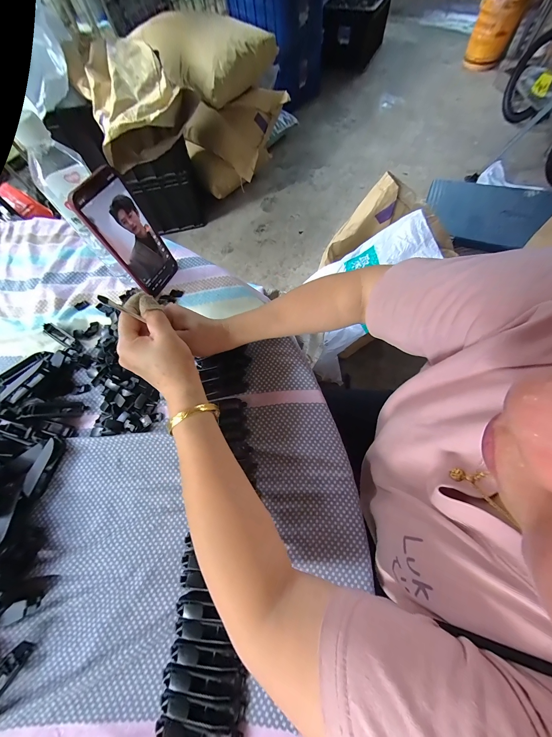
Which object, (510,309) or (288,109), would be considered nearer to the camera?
(510,309)

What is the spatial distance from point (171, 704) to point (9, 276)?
2.152 ft

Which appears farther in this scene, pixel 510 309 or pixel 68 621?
pixel 68 621

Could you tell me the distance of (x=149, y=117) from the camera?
95.5cm

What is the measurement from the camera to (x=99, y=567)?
290mm

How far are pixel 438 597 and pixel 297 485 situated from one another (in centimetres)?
15.6

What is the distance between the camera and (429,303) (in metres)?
0.243

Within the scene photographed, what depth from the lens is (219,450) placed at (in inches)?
10.00

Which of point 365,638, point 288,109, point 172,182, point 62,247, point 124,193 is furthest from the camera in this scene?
point 288,109

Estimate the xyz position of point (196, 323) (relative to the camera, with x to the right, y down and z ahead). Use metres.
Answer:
(-0.090, -0.050, 0.293)

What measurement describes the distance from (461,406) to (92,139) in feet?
5.757

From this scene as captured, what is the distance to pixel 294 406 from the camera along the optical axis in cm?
34.4

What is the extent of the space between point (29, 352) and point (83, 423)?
16.3cm

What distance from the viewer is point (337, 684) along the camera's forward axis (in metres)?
0.150

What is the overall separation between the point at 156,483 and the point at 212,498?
0.136m

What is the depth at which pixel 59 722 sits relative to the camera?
242mm

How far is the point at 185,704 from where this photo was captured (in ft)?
0.777

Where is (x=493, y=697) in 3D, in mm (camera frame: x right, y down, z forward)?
(106, 160, 126)

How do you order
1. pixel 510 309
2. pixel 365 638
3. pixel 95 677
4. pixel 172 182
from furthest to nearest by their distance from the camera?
pixel 172 182 → pixel 95 677 → pixel 510 309 → pixel 365 638

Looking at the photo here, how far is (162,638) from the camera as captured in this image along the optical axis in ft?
0.861

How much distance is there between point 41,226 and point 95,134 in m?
1.061

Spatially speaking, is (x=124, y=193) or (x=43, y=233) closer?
(x=124, y=193)

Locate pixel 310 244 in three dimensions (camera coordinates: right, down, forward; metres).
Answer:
(0.206, -0.749, 1.562)
